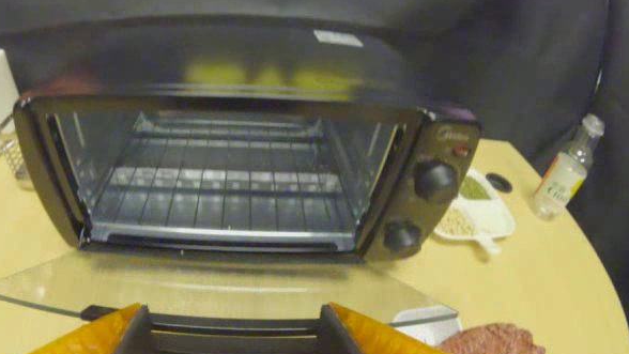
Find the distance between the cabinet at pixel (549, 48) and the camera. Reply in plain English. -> I can't see the cabinet here.
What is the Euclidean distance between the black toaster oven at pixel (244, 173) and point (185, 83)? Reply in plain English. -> It's about 19.5 cm.
